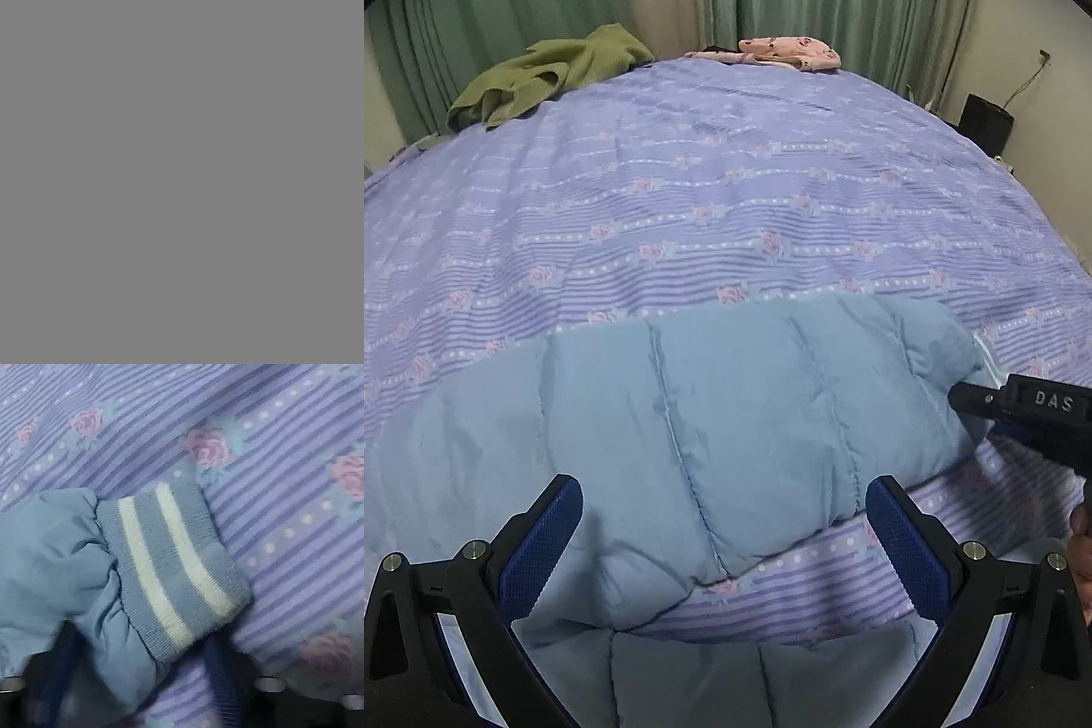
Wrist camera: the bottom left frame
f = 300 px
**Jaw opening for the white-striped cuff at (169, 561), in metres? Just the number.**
0.037

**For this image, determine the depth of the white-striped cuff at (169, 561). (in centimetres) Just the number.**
10.2

